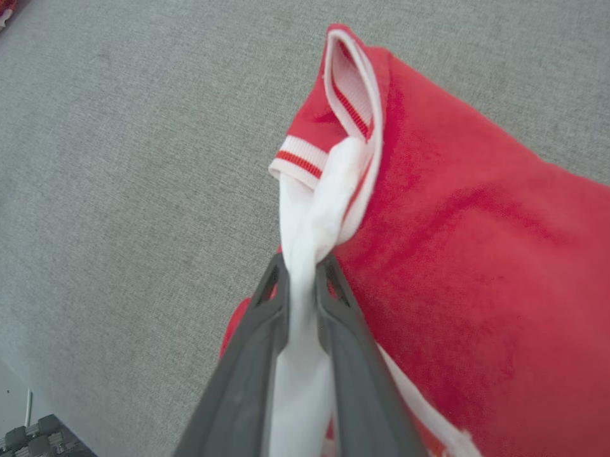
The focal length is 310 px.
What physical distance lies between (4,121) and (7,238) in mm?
99

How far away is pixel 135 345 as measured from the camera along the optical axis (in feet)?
0.532

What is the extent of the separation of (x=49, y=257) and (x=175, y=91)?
0.426 ft

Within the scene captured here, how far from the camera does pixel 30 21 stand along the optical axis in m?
0.278

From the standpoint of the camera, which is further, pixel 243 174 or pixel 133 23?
pixel 133 23

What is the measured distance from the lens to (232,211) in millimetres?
163

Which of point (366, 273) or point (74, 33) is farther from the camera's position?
point (74, 33)

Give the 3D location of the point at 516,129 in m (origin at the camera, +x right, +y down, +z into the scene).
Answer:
(0.093, -0.044, 0.136)

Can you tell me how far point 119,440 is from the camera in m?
0.157

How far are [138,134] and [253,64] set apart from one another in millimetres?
81

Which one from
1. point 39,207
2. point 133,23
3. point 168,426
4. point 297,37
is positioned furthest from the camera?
point 133,23

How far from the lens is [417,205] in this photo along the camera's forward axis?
12.5 centimetres

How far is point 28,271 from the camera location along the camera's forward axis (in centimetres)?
19.9

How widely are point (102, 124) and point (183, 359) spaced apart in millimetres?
160

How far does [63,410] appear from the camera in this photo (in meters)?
0.170

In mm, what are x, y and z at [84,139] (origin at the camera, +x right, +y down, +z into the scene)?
(-144, -58, 209)

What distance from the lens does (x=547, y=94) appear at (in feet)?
0.454

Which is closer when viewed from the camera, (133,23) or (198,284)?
(198,284)

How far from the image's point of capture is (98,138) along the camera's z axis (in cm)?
20.5

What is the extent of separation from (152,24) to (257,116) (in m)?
0.122

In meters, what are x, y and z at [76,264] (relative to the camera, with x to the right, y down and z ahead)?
(-0.136, 0.022, 0.186)

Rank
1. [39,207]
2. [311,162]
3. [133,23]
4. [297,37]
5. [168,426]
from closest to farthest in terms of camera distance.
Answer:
[311,162] < [168,426] < [297,37] < [39,207] < [133,23]

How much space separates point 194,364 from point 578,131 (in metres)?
0.203
